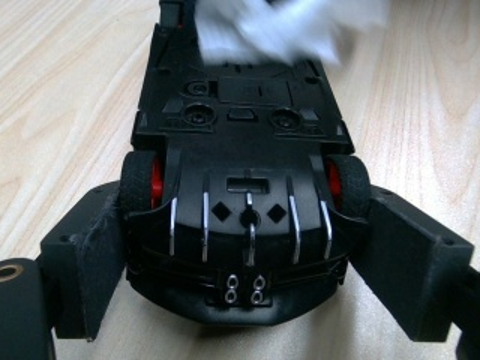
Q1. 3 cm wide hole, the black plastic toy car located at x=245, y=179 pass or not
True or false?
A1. False

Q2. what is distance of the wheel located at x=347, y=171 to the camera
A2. 8.2 cm

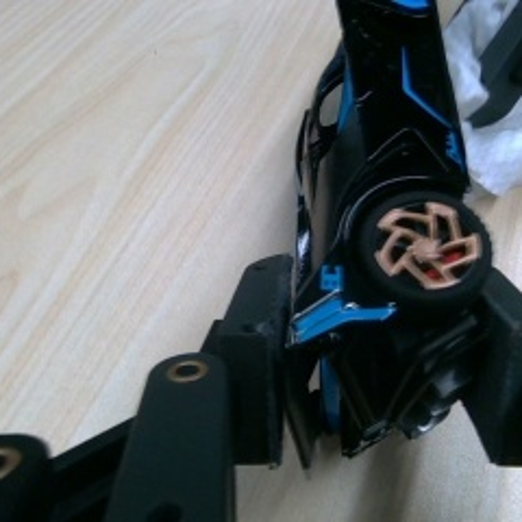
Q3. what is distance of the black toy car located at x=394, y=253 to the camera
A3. 7.2 cm

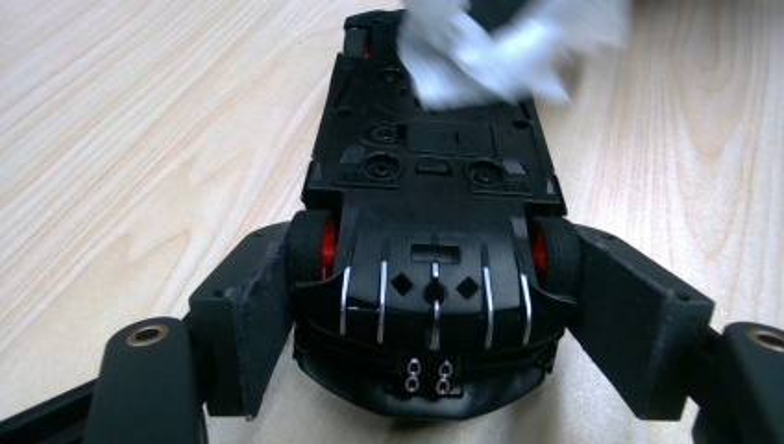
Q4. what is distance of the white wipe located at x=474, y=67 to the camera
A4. 11.7 cm

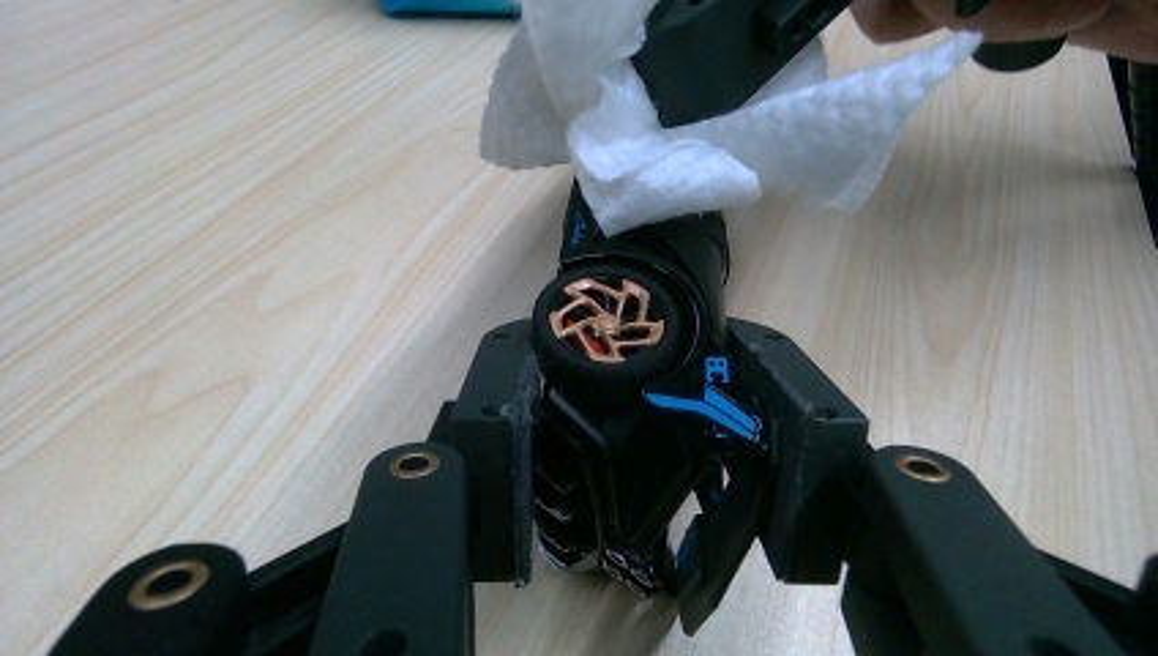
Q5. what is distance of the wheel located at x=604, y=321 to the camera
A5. 7.7 cm

